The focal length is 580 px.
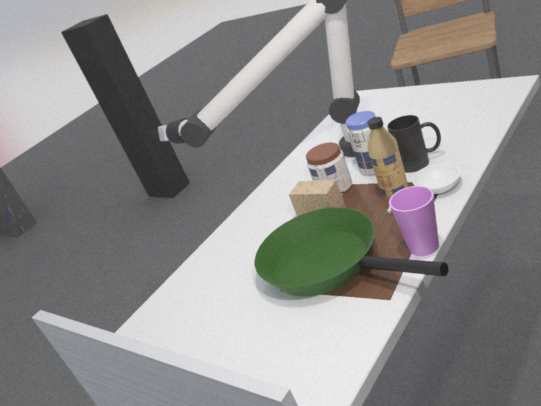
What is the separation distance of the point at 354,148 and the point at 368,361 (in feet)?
1.87

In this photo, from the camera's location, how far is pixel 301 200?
122.7cm

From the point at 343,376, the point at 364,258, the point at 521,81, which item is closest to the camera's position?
the point at 343,376

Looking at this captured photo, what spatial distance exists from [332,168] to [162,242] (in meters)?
1.78

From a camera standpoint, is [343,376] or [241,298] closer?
[343,376]

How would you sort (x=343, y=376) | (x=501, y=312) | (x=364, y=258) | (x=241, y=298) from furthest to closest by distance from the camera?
(x=501, y=312), (x=241, y=298), (x=364, y=258), (x=343, y=376)

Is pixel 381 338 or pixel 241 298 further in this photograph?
pixel 241 298

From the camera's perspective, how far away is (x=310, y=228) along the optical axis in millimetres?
1206

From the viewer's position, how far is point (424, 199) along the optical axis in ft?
3.38

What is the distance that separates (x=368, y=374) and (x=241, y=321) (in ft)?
0.93

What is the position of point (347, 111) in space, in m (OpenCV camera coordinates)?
(0.184, -0.218, 1.378)

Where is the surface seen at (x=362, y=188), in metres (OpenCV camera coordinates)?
(0.207, -0.033, 1.301)

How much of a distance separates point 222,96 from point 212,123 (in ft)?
0.22

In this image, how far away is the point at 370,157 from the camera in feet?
3.86

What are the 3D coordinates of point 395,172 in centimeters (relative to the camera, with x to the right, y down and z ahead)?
(25.3, -6.2, 117.4)

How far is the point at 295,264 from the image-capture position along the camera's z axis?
3.740ft

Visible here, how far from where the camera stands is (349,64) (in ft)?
4.39

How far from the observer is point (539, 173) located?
2.29m

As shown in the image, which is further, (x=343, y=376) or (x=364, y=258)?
(x=364, y=258)

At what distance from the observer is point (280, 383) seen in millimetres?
900

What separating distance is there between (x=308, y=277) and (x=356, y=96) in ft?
1.72

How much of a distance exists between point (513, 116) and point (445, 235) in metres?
0.45

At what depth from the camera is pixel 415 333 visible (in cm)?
181.5
